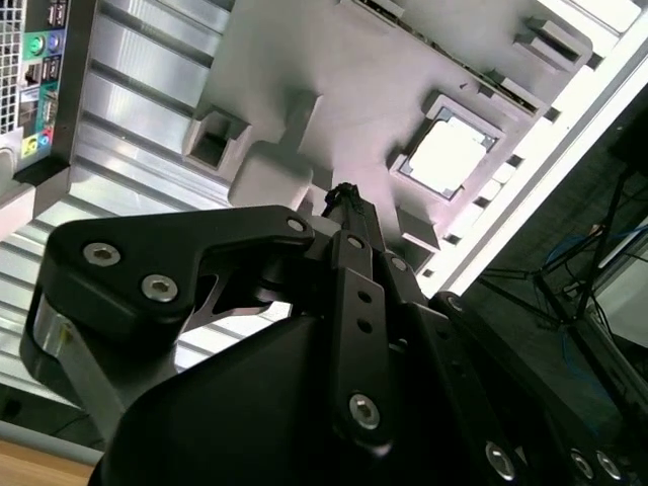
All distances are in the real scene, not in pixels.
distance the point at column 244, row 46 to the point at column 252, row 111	44 mm
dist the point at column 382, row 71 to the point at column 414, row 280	195 mm
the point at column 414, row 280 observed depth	124 mm
